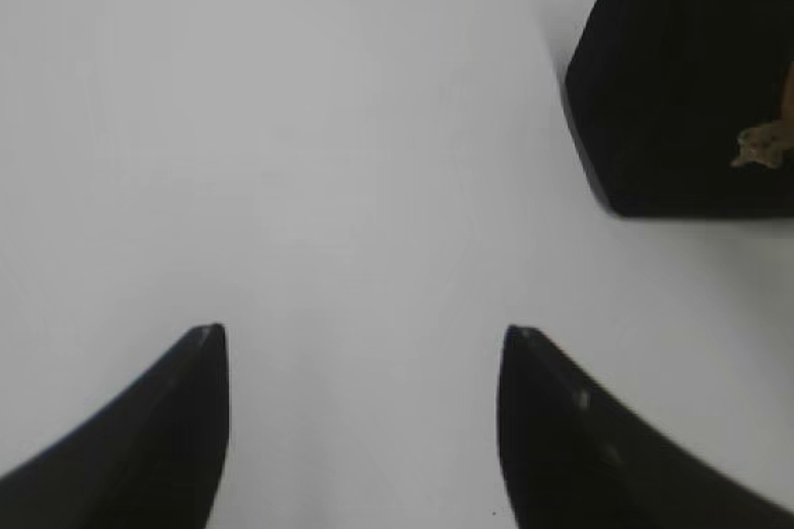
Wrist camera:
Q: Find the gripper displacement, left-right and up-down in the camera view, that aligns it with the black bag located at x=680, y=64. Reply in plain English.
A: Shift 167 millimetres to the right and 12 millimetres up.
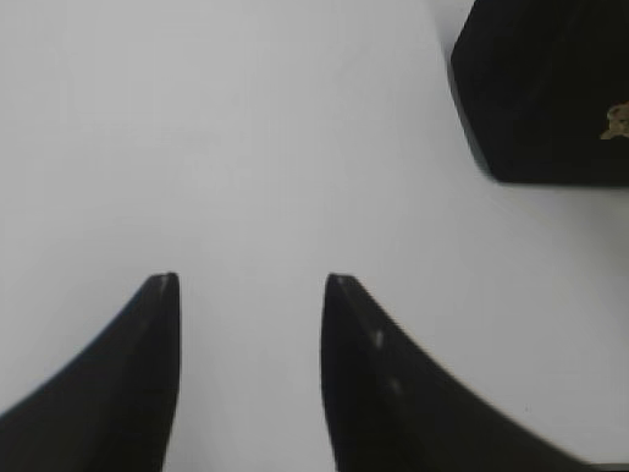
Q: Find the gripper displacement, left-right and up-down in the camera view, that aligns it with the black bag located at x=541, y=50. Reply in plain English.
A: Shift 177 millimetres to the right and 7 millimetres up.
